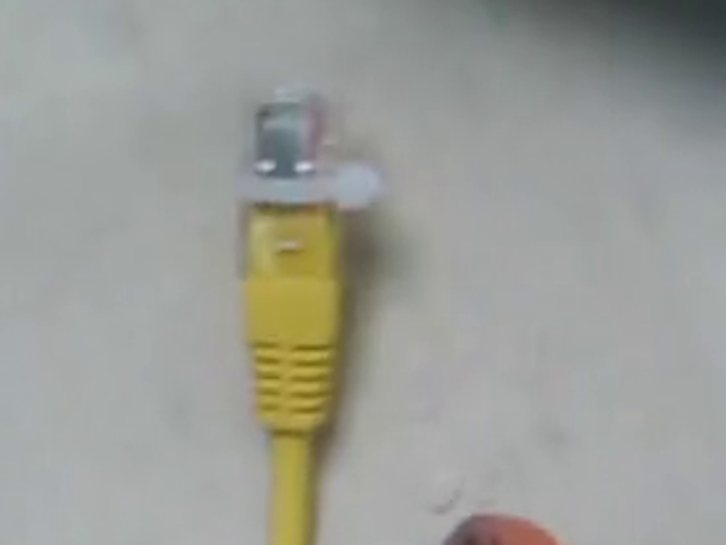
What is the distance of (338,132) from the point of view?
0.160m

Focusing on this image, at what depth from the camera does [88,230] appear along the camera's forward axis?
0.163m

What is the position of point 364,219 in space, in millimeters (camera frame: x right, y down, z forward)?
(0, -6, 160)

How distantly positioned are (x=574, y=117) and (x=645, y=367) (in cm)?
3.1

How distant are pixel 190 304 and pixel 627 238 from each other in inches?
2.12

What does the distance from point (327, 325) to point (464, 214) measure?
0.022 metres

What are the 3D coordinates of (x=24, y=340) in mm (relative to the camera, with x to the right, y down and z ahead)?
(-44, 9, 165)

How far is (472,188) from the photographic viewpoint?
0.523 ft

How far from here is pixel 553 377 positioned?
0.161 metres

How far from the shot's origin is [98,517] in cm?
16.7

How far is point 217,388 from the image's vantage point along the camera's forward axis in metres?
0.164

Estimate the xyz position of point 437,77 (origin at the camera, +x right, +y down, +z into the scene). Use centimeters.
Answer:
(0.9, -2.4, 15.8)

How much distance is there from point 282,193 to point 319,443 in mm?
33

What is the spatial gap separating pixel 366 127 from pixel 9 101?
0.046 meters

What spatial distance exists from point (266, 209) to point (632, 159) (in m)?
0.044

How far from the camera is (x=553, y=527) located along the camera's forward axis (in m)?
0.163

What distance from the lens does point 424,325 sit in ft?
0.529

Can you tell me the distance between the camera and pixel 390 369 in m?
0.162
